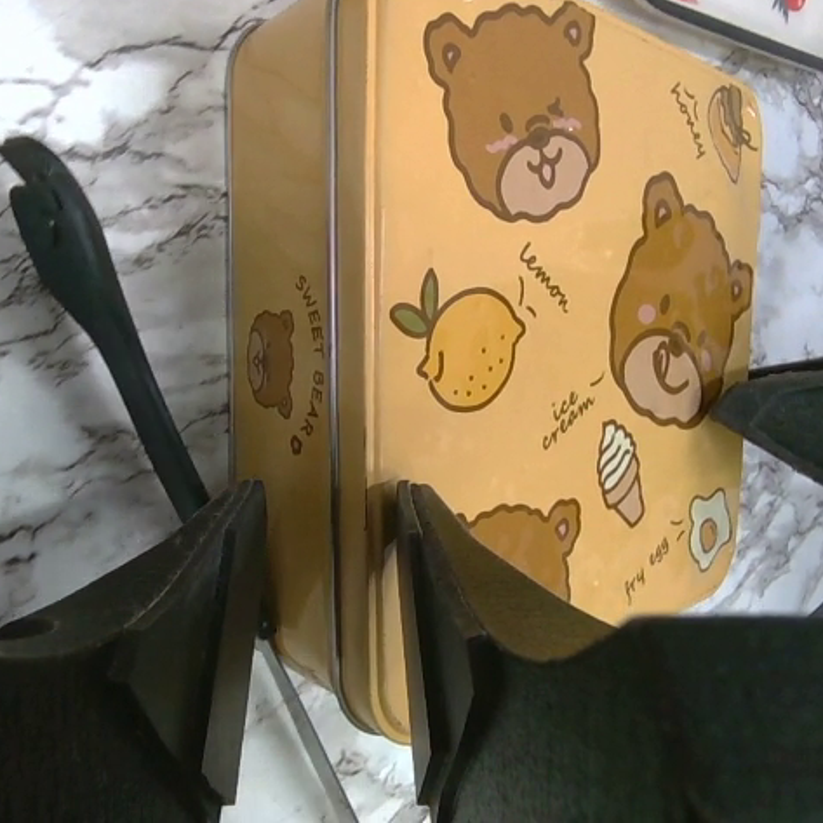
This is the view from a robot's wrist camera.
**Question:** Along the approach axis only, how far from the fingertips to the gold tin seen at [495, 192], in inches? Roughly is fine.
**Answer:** 2 in

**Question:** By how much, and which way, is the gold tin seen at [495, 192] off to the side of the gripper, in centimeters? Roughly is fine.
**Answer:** Right 4 cm

